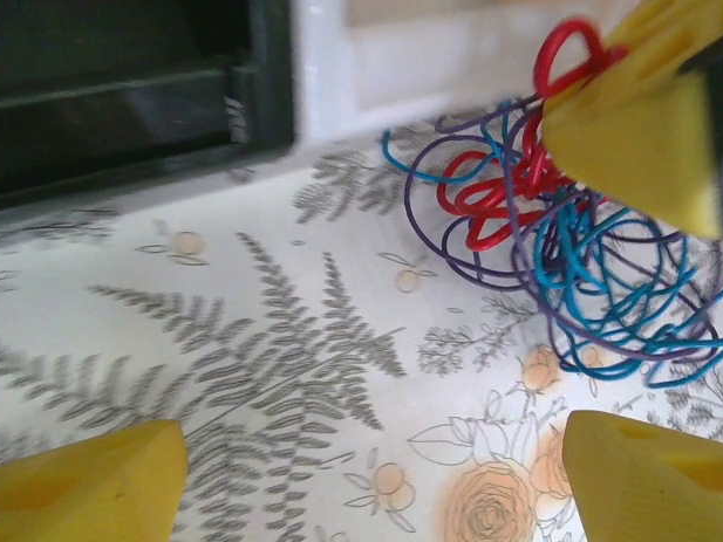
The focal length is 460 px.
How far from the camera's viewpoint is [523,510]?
16.8 centimetres

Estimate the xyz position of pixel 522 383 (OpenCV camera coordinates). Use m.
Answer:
(0.061, 0.043, 0.173)

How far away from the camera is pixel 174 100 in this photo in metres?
0.09

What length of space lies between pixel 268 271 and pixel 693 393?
0.650 feet

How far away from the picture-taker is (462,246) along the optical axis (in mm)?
169

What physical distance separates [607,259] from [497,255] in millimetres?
57

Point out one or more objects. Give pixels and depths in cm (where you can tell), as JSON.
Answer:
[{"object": "table", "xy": [279, 342], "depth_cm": 14.3}, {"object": "cables", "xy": [547, 248]}]

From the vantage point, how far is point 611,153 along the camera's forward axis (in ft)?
0.30

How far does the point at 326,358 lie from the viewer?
14.8 centimetres

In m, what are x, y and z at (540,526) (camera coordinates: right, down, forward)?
(0.067, 0.096, 0.170)

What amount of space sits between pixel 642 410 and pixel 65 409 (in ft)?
0.70

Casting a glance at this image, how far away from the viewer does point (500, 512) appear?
164mm

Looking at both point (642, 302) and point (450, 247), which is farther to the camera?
point (642, 302)

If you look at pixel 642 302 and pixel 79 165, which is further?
pixel 642 302

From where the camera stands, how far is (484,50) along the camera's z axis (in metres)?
0.13

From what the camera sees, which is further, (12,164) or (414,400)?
(414,400)

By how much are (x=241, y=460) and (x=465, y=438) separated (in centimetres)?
7.8

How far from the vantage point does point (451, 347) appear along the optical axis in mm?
164
